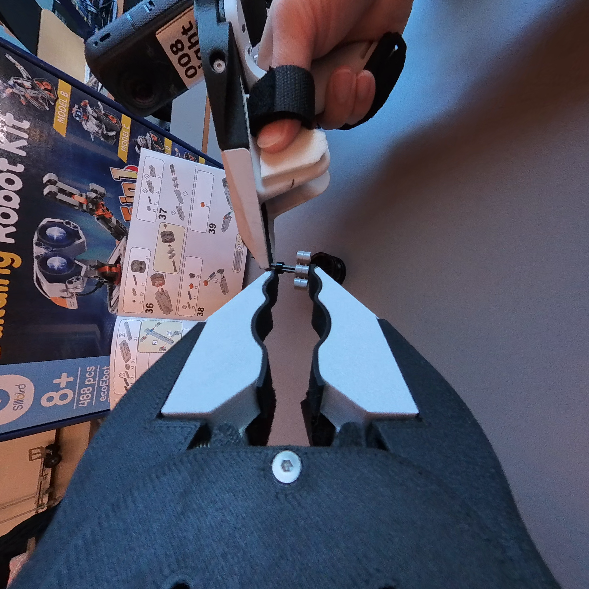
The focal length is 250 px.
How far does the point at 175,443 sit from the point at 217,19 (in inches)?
7.12

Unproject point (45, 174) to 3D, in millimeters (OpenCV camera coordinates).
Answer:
(-216, -104, 214)

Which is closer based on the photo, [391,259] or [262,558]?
[262,558]

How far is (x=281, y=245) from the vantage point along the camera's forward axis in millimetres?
274

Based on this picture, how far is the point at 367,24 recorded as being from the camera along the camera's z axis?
137 millimetres

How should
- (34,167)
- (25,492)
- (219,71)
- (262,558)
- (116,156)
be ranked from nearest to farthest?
(262,558) → (219,71) → (34,167) → (116,156) → (25,492)

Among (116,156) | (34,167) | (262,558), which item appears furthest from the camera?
(116,156)

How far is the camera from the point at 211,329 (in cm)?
9.1

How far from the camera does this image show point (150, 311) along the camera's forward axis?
10.65 inches

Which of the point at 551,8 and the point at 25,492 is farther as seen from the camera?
the point at 25,492

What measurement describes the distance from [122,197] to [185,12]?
170 mm

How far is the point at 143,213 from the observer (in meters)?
0.27

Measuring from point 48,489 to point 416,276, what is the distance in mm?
6807

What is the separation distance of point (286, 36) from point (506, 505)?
18.5cm

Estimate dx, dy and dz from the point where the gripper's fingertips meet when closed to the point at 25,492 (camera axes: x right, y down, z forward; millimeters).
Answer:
(-4382, 3250, 3879)

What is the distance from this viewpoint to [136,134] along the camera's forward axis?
264 millimetres

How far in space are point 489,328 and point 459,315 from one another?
1.7 cm

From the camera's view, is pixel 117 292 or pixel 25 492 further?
pixel 25 492

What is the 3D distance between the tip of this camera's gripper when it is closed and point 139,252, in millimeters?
199

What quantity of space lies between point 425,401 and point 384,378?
0.01 m

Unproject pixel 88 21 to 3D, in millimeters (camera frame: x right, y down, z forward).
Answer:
(-1200, -1590, 1439)

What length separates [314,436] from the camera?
0.22 m

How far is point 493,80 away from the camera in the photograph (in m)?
0.16

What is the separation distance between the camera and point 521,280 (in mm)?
140

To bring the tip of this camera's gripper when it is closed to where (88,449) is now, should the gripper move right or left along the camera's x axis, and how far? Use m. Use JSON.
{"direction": "left", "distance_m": 0.047}

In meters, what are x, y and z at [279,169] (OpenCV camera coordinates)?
(-0.008, -0.069, 0.136)

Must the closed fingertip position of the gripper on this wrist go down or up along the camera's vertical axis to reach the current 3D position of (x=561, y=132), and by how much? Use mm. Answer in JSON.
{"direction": "up", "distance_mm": 74}
